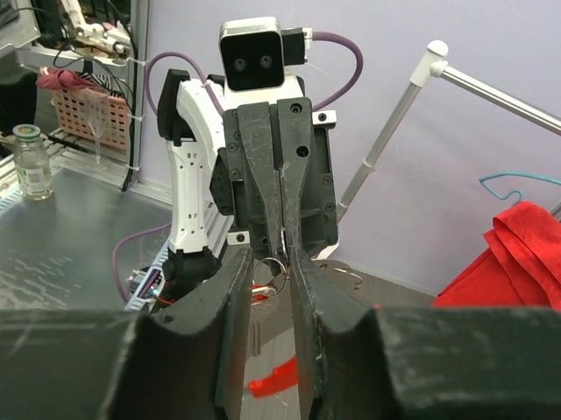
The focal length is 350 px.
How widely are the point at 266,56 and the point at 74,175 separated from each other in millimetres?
833

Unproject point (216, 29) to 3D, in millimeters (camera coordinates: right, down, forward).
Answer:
(-122, -377, 697)

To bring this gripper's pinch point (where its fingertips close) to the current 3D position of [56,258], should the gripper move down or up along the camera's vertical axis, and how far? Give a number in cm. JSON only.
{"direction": "down", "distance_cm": 7.3}

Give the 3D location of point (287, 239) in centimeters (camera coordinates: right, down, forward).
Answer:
(0.6, 1.3, 17.2)

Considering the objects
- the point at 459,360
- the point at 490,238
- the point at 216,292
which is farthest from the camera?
the point at 490,238

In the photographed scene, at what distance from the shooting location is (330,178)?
0.777ft

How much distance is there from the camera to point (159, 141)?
2.805ft

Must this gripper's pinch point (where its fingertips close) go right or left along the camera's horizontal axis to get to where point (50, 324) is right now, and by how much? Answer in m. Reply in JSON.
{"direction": "left", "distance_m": 0.020}

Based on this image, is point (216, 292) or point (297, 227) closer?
point (216, 292)

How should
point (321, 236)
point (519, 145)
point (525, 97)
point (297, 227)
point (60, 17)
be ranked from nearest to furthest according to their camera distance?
point (297, 227)
point (321, 236)
point (525, 97)
point (519, 145)
point (60, 17)

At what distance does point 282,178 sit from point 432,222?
79.0cm

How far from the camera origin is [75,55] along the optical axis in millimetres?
711

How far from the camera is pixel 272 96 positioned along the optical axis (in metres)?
0.25

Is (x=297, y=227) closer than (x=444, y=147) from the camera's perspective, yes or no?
Yes

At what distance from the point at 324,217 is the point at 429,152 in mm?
643

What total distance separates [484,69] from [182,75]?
0.57 m

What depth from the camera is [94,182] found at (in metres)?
0.89

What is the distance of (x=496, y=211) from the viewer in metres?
0.83

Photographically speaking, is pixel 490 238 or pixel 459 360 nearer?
pixel 459 360

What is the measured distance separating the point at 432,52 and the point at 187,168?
1.352 feet

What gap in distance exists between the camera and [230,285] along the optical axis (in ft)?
0.32

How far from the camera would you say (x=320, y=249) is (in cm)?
22.5

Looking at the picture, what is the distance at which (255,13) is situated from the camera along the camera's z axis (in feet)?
2.20

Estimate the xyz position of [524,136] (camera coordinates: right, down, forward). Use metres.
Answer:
(0.525, -0.164, 0.718)

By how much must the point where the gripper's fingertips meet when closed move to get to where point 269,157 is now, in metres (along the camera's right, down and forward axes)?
(-0.002, -0.052, 0.059)

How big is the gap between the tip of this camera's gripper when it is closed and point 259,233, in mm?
83

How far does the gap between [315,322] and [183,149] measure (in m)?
0.53
